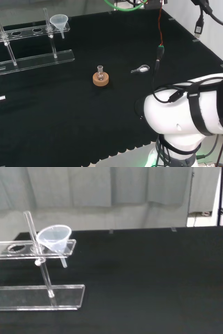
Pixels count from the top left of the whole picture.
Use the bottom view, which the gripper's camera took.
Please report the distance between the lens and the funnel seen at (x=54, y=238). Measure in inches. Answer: 22.5 in.
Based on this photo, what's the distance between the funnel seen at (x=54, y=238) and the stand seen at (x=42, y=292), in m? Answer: 0.222 m.
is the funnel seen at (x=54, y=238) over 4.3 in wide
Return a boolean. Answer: False
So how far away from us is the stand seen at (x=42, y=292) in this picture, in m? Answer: 0.695 m.
